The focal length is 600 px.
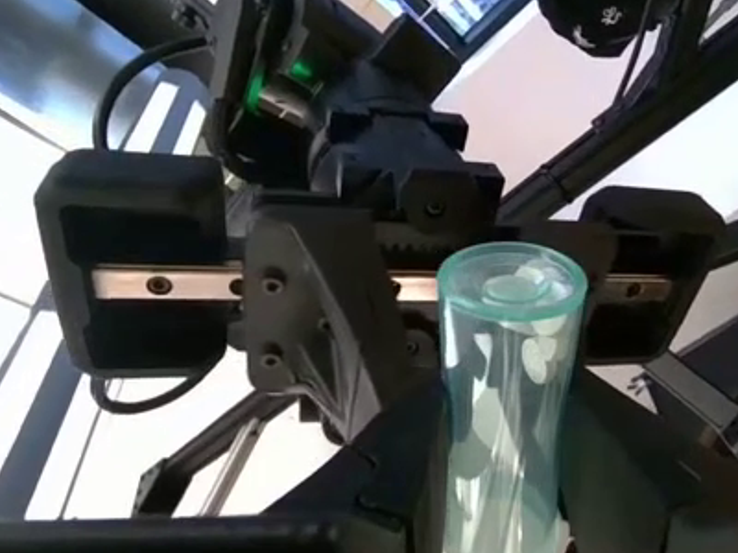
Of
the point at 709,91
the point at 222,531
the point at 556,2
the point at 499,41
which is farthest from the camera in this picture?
the point at 499,41

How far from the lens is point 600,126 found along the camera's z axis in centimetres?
49.0

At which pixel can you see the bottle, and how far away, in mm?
(504,415), 89 mm

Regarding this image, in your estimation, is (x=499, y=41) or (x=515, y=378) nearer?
(x=515, y=378)

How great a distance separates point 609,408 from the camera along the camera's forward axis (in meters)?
0.08

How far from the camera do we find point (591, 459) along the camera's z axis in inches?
2.99

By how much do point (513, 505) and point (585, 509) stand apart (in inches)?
0.69

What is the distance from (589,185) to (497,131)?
10.183ft

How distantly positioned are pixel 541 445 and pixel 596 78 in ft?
11.67

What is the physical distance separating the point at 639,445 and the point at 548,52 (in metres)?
3.55

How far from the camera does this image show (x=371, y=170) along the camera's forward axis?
16.2 centimetres

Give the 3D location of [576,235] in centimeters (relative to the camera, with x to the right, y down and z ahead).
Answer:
(5.9, -1.2, 16.2)

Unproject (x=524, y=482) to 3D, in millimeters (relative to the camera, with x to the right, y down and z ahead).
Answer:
(25, 33, 93)

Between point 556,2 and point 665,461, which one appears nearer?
point 665,461

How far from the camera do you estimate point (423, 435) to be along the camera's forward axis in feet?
0.25

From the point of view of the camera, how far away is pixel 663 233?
0.543 ft

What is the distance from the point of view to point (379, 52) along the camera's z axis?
0.22 m

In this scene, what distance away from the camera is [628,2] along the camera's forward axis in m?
2.26
